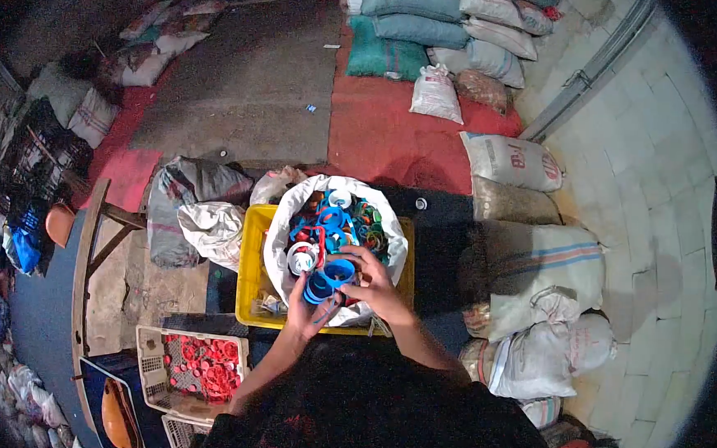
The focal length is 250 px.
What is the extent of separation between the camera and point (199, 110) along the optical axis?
1630 mm

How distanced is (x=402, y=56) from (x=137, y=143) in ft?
8.34

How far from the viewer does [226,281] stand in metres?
1.30

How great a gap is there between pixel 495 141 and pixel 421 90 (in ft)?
2.15

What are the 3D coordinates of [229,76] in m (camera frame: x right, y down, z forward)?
(-1.138, -1.348, 1.779)

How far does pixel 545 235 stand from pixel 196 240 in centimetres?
165.8

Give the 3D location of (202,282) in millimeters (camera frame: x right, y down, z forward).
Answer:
(-930, 347, 1279)

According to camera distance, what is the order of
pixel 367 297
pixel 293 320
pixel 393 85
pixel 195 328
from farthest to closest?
pixel 393 85 > pixel 195 328 > pixel 293 320 > pixel 367 297

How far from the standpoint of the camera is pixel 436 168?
1649 mm

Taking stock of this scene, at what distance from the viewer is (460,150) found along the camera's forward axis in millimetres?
1719

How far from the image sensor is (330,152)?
166.8 centimetres

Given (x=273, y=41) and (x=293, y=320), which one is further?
(x=273, y=41)

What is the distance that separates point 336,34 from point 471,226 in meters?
2.28

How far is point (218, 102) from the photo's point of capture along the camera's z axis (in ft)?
5.57

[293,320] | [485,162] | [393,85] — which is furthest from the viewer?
[393,85]

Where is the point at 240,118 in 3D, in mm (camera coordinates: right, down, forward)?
(-900, -823, 1682)

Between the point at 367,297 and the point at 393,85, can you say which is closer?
the point at 367,297

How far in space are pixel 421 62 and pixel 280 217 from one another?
6.834ft

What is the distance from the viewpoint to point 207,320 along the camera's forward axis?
0.83 m

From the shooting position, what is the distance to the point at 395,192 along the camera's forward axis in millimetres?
1618

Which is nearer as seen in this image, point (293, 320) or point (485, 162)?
point (293, 320)

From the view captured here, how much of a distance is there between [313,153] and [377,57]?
3.364 feet

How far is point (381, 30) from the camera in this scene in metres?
1.62
